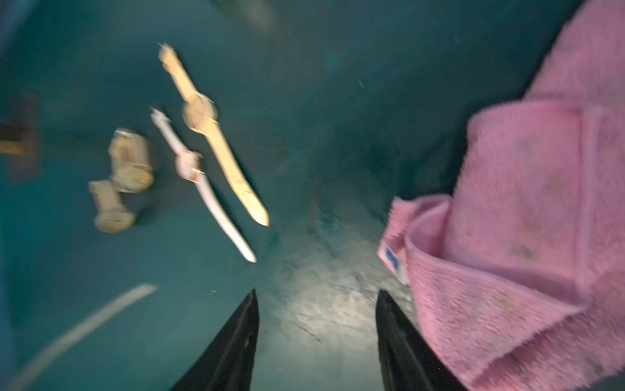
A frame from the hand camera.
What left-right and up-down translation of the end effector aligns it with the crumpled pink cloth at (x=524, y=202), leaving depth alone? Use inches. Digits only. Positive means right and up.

(4.5, 1.0)

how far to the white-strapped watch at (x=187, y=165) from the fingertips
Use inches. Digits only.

8.5

